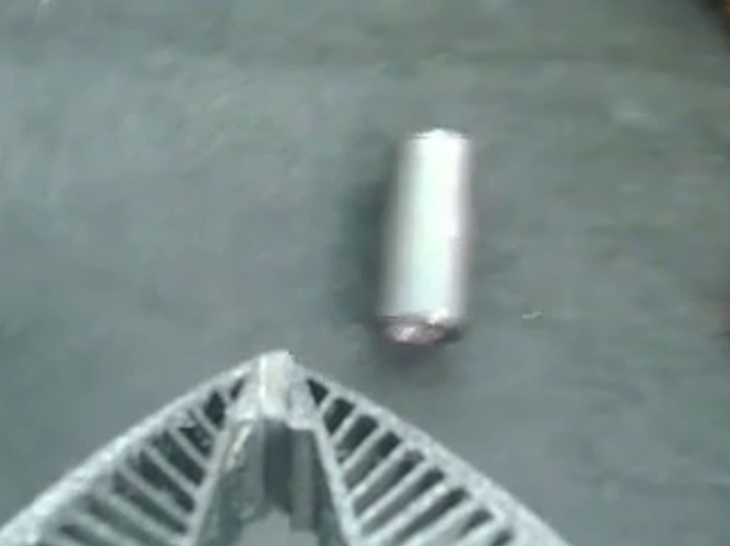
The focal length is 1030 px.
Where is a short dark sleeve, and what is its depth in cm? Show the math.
Position in the image: (426, 235)
Endpoints: (420, 341), (432, 130)
Size in the image = sqrt((432 - 420)**2 + (341 - 130)**2) = 211 px
Actual size ~ 4.0 cm
Distance = focal length * actual size / size in the image = 1030 * 4.0 / 211 = 19.5 cm
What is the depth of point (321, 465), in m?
0.11
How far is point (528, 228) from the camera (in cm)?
19.9
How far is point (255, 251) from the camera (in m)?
0.19
